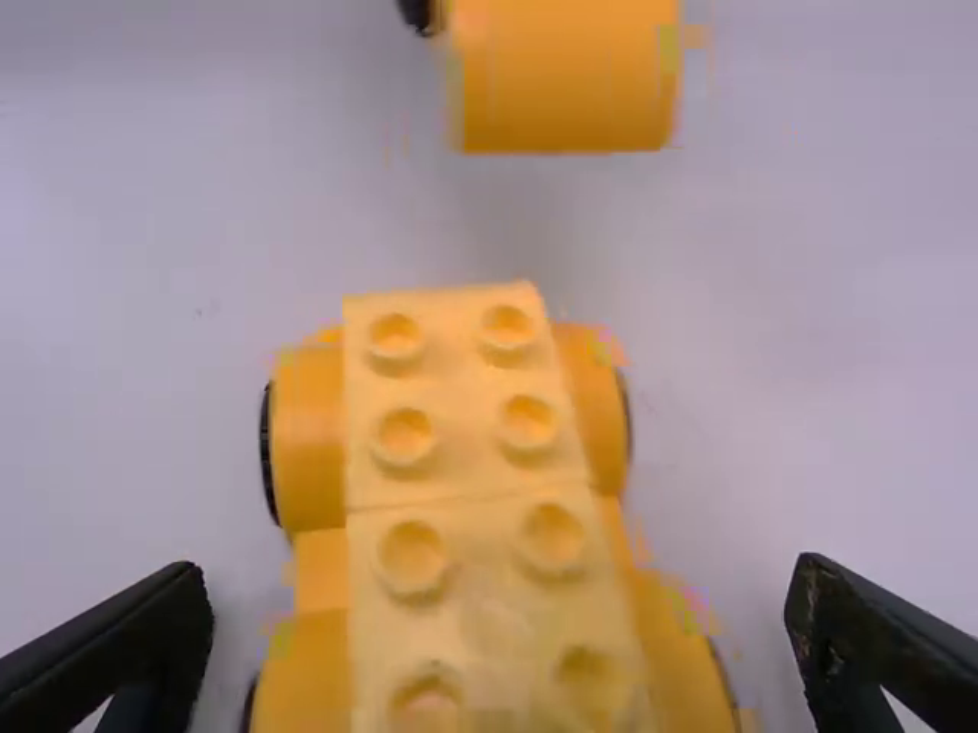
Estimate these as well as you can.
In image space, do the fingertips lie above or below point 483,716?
Above.
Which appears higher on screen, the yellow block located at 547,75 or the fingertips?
The yellow block located at 547,75.
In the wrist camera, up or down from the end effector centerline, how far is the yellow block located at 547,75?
Up: 7.4 cm.
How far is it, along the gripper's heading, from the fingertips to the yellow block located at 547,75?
2.5 cm.
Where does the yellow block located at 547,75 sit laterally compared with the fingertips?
Right: 0.7 cm.
